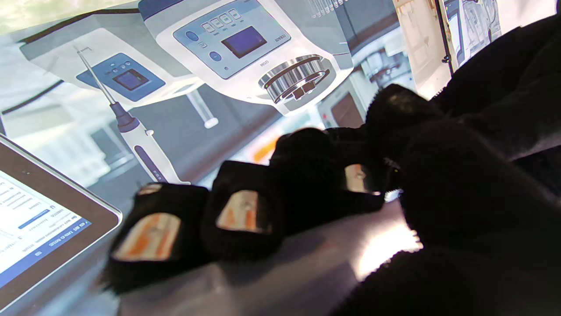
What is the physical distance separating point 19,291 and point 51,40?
46.5cm

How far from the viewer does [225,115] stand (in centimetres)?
63.9

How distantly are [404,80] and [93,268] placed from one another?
1.359m

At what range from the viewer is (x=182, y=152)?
22.47 inches

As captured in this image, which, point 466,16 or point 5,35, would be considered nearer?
point 5,35

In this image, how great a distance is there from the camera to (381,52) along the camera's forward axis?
1.111 meters

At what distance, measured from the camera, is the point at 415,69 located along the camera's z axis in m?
2.169

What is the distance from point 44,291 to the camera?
0.439 meters

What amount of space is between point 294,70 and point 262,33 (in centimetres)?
15.2

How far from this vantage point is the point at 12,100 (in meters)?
0.413

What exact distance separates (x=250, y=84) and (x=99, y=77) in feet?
1.165

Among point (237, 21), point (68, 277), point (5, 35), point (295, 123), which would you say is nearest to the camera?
point (5, 35)

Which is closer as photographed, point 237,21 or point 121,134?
point 121,134

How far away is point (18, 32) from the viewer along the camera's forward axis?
41.3 cm

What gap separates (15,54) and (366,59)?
1.136m

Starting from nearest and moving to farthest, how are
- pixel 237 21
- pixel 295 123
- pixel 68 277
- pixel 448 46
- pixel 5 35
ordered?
pixel 5 35 < pixel 68 277 < pixel 237 21 < pixel 295 123 < pixel 448 46

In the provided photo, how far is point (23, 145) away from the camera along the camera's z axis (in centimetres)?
42.1

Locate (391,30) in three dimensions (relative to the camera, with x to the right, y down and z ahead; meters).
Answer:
(0.516, -0.586, 1.093)

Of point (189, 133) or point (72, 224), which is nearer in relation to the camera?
point (72, 224)

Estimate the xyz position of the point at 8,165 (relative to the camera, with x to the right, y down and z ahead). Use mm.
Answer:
(-474, 11, 411)

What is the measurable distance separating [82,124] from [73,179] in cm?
10.9

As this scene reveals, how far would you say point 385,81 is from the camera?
3.762ft

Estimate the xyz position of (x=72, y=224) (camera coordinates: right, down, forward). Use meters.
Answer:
(-0.402, 0.128, 0.460)
